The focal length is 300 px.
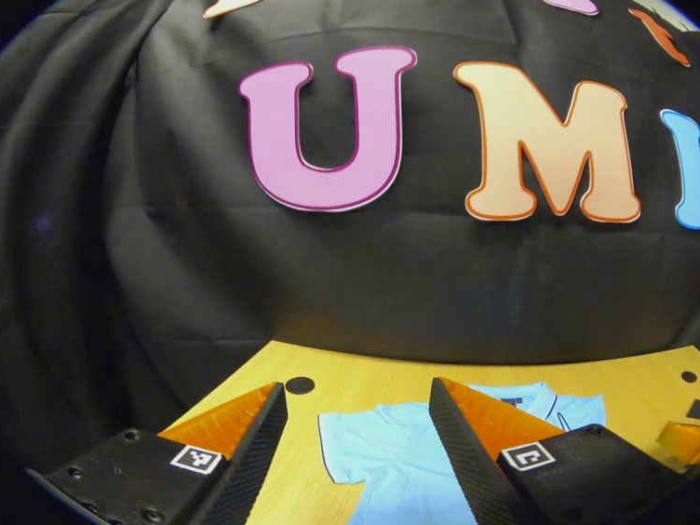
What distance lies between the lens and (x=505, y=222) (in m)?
0.394

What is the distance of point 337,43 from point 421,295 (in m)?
0.511

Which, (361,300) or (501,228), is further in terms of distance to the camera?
(361,300)

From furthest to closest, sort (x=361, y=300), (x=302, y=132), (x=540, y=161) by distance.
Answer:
(x=361, y=300) → (x=302, y=132) → (x=540, y=161)

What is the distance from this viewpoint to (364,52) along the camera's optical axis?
1.170ft

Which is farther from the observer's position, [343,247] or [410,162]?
[343,247]

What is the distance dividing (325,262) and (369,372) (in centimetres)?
23.6

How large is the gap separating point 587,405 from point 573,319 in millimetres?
179

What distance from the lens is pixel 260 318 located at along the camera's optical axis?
0.583 m

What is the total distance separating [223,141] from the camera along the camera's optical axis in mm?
468

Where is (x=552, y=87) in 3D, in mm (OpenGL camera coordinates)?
(320, 316, -311)

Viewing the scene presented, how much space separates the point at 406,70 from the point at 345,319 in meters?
0.488

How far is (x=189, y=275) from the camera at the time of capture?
56.6 centimetres

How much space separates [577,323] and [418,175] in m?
0.402

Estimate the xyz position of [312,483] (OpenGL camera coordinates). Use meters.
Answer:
(-0.047, -0.294, -0.254)

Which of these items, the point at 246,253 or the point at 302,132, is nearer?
the point at 302,132

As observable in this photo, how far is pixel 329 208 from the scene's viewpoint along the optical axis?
450 mm

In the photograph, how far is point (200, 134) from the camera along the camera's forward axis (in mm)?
474

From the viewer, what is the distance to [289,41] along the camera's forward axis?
1.286ft

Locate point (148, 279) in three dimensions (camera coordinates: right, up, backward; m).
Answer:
(-0.468, -0.046, -0.576)

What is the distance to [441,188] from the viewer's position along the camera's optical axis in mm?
404

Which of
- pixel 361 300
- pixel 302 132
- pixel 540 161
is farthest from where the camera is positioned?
pixel 361 300

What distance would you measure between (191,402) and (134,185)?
64.9 centimetres
